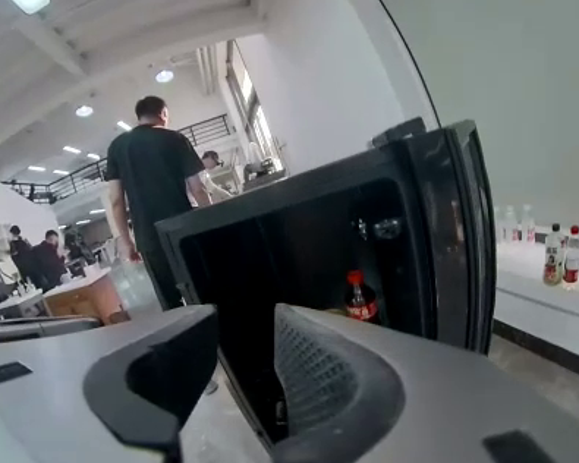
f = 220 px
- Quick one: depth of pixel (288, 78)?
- 209.4 centimeters
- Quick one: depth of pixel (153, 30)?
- 146.3 centimeters
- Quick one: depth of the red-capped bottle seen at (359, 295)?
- 47.2 centimeters
